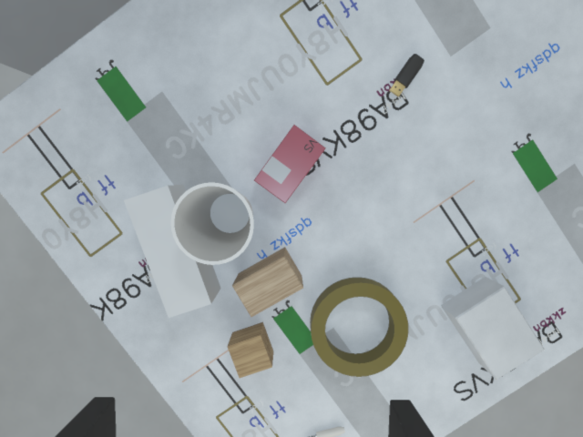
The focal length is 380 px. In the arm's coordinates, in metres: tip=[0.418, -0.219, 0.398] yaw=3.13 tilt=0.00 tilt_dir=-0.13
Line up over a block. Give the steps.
Block: at (268, 282)
Spot straight below the gripper: (278, 245)
Error right in the picture ≈ -0.009 m
Error up in the picture ≈ -0.029 m
Picture right, in the arm's axes = (cos(yaw), sin(yaw)) = (cos(3.13), sin(3.13)) = (-1.000, 0.012)
Picture up, in the arm's axes = (-sin(yaw), cos(yaw)) = (-0.012, -1.000)
Move = error right × picture right + error up × picture up = -0.009 × (-1.000, 0.012) + (-0.029) × (-0.012, -1.000) = (0.009, 0.029) m
New position = tip + move = (0.418, -0.219) + (0.009, 0.029) = (0.427, -0.190) m
Distance to move = √(0.009² + 0.029²) = 0.030 m
Already lined up (within 0.02 m)? 0.030 ≥ 0.02, so no
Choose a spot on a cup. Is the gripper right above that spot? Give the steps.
Cup: at (212, 223)
Spot straight below the gripper: (278, 245)
Error right in the picture ≈ -0.073 m
Error up in the picture ≈ 0.024 m
Picture right, in the arm's axes = (cos(yaw), sin(yaw)) = (cos(3.13), sin(3.13)) = (-1.000, 0.012)
Picture up, in the arm's axes = (-sin(yaw), cos(yaw)) = (-0.012, -1.000)
Move = error right × picture right + error up × picture up = -0.073 × (-1.000, 0.012) + 0.024 × (-0.012, -1.000) = (0.073, -0.025) m
New position = tip + move = (0.418, -0.219) + (0.073, -0.025) = (0.491, -0.244) m
Distance to move = √(0.073² + (-0.025)²) = 0.077 m
Lined up (within 0.02 m)? 0.077 ≥ 0.02, so no
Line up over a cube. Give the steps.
Cube: at (250, 350)
Spot straight below the gripper: (278, 245)
Error right in the picture ≈ -0.027 m
Error up in the picture ≈ -0.106 m
Picture right, in the arm's axes = (cos(yaw), sin(yaw)) = (cos(3.13), sin(3.13)) = (-1.000, 0.012)
Picture up, in the arm's axes = (-sin(yaw), cos(yaw)) = (-0.012, -1.000)
Move = error right × picture right + error up × picture up = -0.027 × (-1.000, 0.012) + (-0.106) × (-0.012, -1.000) = (0.028, 0.106) m
New position = tip + move = (0.418, -0.219) + (0.028, 0.106) = (0.446, -0.113) m
Distance to move = √(0.028² + 0.106²) = 0.110 m
Already lined up (within 0.02 m)? 0.110 ≥ 0.02, so no
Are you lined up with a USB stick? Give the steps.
USB stick: at (407, 74)
Spot straight below the gripper: (278, 245)
Error right in the picture ≈ 0.133 m
Error up in the picture ≈ 0.187 m
Picture right, in the arm's axes = (cos(yaw), sin(yaw)) = (cos(3.13), sin(3.13)) = (-1.000, 0.012)
Picture up, in the arm's axes = (-sin(yaw), cos(yaw)) = (-0.012, -1.000)
Move = error right × picture right + error up × picture up = 0.133 × (-1.000, 0.012) + 0.187 × (-0.012, -1.000) = (-0.135, -0.185) m
New position = tip + move = (0.418, -0.219) + (-0.135, -0.185) = (0.283, -0.404) m
Distance to move = √((-0.135)² + (-0.185)²) = 0.229 m
Lined up (within 0.02 m)? 0.229 ≥ 0.02, so no
